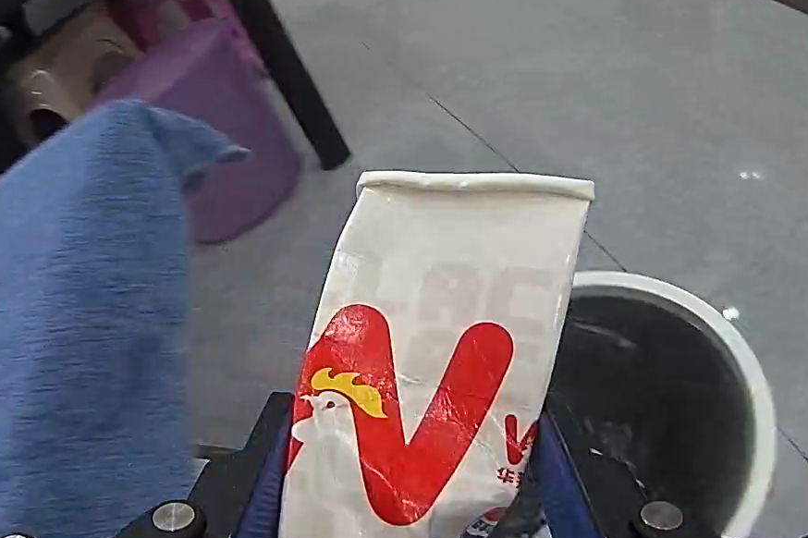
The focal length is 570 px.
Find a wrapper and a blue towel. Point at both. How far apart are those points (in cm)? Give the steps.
Wrapper: pixel (433, 347), depth ≈ 11.3 cm
Blue towel: pixel (53, 305), depth ≈ 24.7 cm
Offset across the image ≈ 18.9 cm
Depth offset = 24.7 - 11.3 = 13.4 cm
Straight-line distance = sqrt(offset across the image^2 + depth offset^2) = sqrt(18.9^2 + 13.4^2) = 23.2 cm
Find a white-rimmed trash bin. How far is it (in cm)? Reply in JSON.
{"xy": [664, 385], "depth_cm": 41.1}
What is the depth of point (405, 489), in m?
0.098
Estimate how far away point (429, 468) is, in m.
0.101
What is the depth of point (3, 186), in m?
0.422
